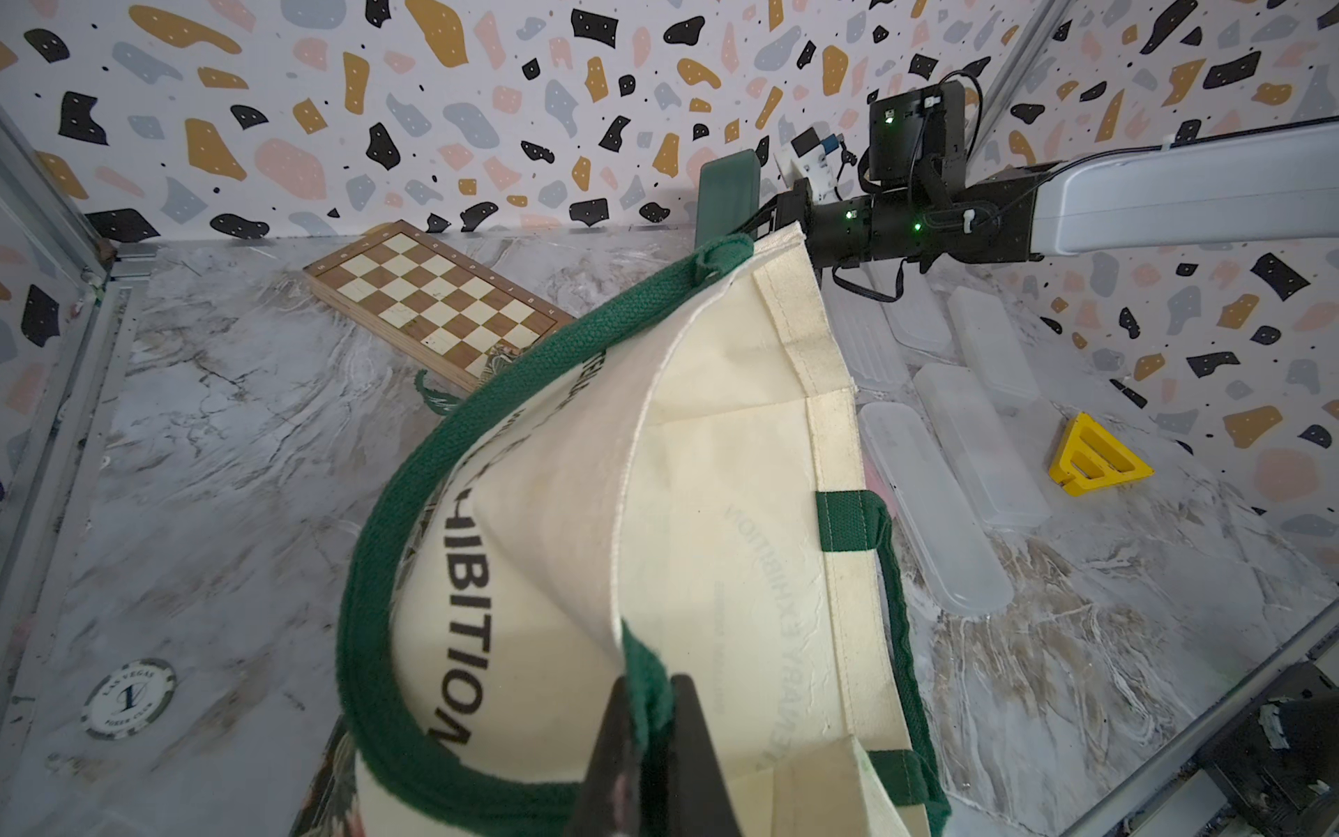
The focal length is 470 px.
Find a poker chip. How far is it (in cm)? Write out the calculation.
Pixel: (130, 697)
Edge pixels: (112, 672), (146, 727)
Apparent size = sqrt((146 - 112)^2 + (727 - 672)^2) = 65 px
Real size ≈ 3.9 cm
Distance from the camera = focal length * real size / apparent size = 470 * 3.9 / 65 = 28.2 cm
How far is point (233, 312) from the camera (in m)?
0.437
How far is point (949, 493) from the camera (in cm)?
49.8
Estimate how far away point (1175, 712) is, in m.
0.405
